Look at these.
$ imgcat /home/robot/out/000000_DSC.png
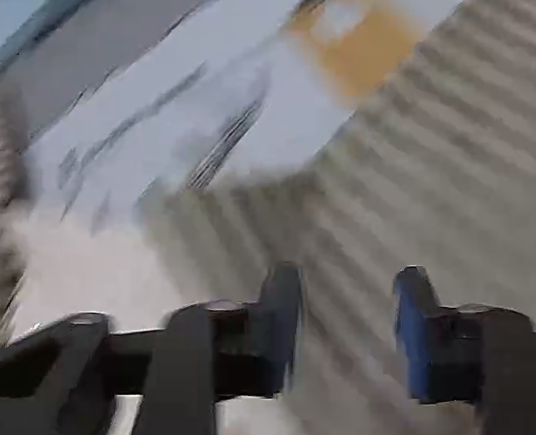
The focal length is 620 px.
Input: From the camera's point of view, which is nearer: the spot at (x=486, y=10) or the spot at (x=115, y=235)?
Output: spot at (x=486, y=10)
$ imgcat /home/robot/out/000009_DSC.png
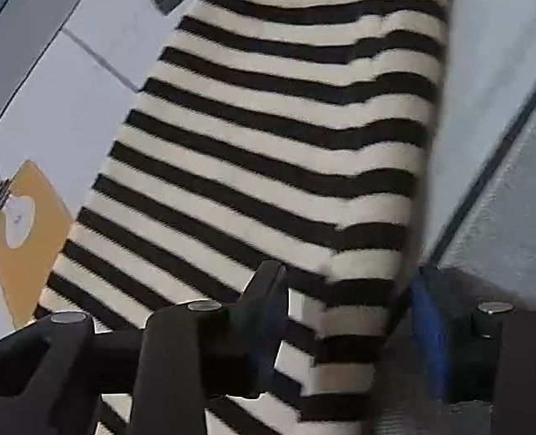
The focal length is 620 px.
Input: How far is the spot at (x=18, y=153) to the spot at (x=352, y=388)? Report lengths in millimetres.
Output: 271
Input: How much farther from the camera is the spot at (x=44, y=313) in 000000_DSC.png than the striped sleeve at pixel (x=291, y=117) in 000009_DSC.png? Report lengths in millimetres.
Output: 136
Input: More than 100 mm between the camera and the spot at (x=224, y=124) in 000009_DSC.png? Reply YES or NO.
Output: YES
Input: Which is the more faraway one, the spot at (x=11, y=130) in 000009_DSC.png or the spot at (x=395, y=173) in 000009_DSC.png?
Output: spot at (x=11, y=130) in 000009_DSC.png
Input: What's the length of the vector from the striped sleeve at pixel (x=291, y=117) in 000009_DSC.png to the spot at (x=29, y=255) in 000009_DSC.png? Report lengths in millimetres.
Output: 166
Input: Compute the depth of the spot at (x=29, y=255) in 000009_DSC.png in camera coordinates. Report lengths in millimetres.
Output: 295
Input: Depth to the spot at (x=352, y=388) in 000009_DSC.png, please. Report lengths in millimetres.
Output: 151
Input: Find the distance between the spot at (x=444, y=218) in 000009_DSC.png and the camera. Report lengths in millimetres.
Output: 163
